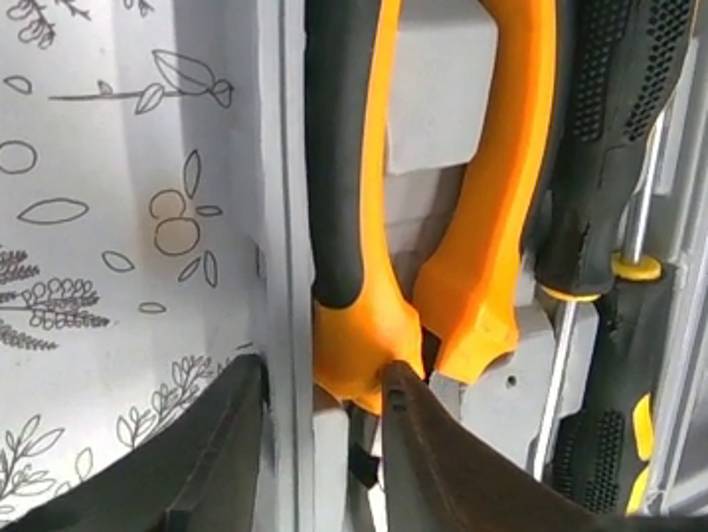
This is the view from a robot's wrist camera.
The spot at pixel (667, 281) has a depth from the camera of nineteen centimetres.
The camera's distance to the spot at pixel (169, 400) comes out to sixteen centimetres.
Relative to the camera, the spot at pixel (631, 66) sits at a depth of fourteen centimetres.
Looking through the camera, the spot at pixel (58, 6) is about twelve centimetres away.
The spot at pixel (481, 374) has a depth from the camera of seventeen centimetres.
The image puts the spot at pixel (242, 173) at a depth of fourteen centimetres.
In camera coordinates, the spot at pixel (232, 232) has a depth of fifteen centimetres.
